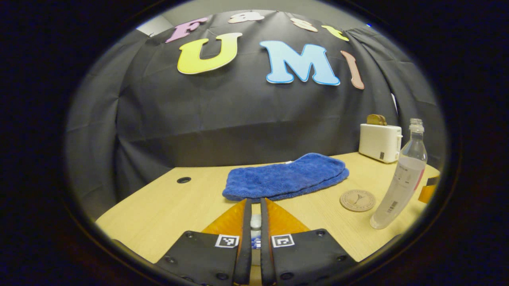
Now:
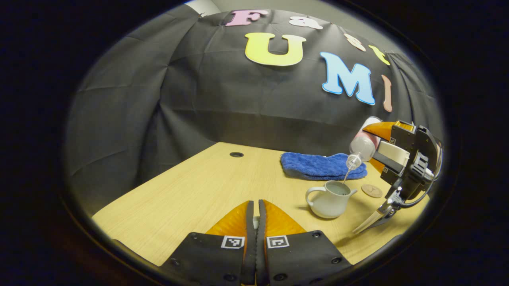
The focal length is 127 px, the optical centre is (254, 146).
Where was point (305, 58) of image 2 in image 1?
[242, 53]
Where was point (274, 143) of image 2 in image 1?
[231, 158]
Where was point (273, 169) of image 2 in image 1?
[215, 193]
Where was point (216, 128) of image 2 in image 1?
[167, 154]
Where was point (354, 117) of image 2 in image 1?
[317, 105]
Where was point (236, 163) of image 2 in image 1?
[177, 192]
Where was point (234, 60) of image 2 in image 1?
[168, 77]
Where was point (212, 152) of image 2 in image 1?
[161, 180]
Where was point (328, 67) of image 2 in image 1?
[270, 55]
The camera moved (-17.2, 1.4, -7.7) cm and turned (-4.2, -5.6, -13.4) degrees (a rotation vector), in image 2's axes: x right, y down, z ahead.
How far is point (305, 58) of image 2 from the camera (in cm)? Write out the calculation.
In image 1: (242, 53)
Lens distortion: too large to triangulate
Depth by eye: about 48.9 cm
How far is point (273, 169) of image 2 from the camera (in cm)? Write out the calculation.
In image 1: (215, 193)
Lens distortion: too large to triangulate
Depth by eye: about 42.3 cm
